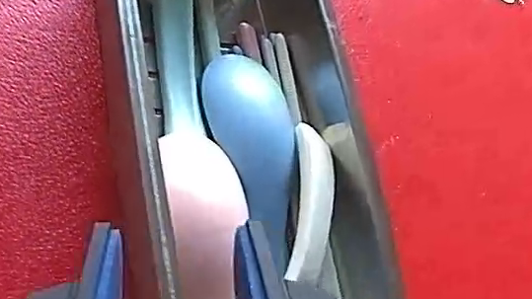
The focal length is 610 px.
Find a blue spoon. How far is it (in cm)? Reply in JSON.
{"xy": [247, 123], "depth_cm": 22.9}
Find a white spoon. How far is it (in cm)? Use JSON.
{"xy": [314, 192], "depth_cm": 22.0}
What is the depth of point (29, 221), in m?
0.20
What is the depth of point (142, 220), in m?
0.19
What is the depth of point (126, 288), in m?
0.21
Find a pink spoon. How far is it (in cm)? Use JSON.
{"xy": [202, 192], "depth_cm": 21.2}
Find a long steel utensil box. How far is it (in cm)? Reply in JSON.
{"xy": [116, 15], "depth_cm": 20.7}
